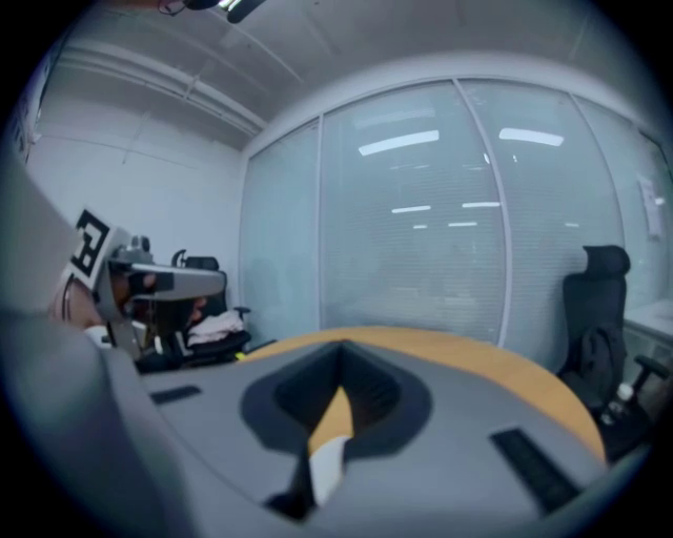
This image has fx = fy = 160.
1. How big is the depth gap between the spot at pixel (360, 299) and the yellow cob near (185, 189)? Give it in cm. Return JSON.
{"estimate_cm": null}
2. At which pixel can you see any worktop, and how far away, in cm? Return JSON.
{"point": [473, 357], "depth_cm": 40.1}
